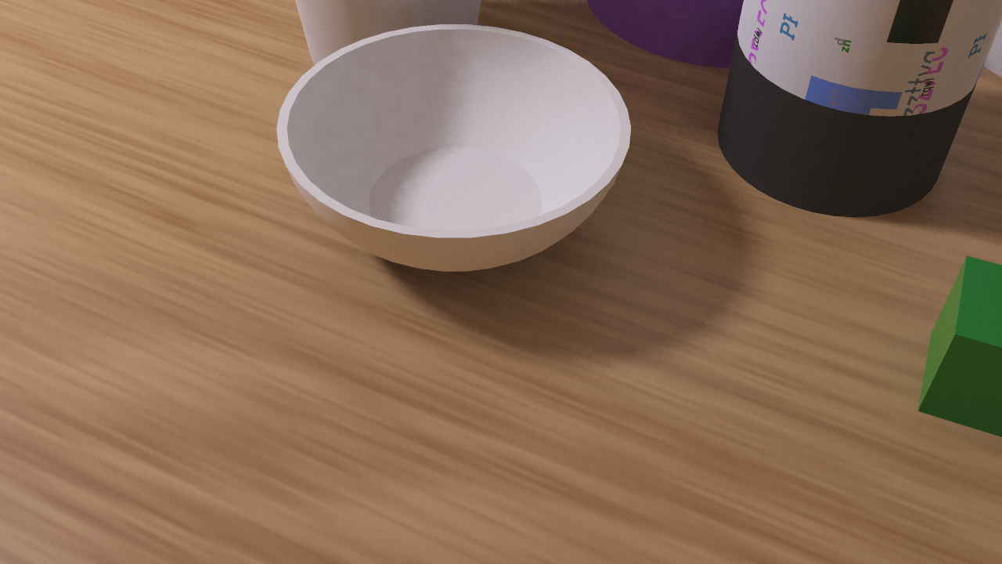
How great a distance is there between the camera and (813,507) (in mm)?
265

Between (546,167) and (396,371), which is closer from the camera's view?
(396,371)

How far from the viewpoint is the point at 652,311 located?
311 mm

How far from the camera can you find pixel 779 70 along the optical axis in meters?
0.32

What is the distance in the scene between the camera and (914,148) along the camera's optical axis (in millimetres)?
326

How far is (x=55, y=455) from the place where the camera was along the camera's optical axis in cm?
27.1

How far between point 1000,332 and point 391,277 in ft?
0.55

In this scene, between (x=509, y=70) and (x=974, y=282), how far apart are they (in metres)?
0.16

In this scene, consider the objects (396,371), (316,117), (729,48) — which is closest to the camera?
(396,371)

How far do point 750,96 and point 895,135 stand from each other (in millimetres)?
46

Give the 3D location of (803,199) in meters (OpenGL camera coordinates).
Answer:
(0.098, 0.027, -0.342)

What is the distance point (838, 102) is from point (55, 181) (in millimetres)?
248

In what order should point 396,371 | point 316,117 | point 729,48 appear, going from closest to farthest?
point 396,371
point 316,117
point 729,48

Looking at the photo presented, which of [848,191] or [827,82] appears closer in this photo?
[827,82]

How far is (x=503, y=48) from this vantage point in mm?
352

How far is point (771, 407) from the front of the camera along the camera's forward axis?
287 millimetres

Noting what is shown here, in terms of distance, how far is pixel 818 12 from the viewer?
301mm

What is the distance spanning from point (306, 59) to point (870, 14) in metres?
0.20

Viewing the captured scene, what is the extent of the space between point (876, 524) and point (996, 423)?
0.155ft

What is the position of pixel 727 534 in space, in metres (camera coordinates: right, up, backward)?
(0.055, -0.062, -0.259)

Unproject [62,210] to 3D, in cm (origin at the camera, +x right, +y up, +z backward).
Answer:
(-13.9, 2.3, -33.7)

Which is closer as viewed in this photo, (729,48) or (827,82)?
(827,82)

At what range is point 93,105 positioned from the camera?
0.38 meters
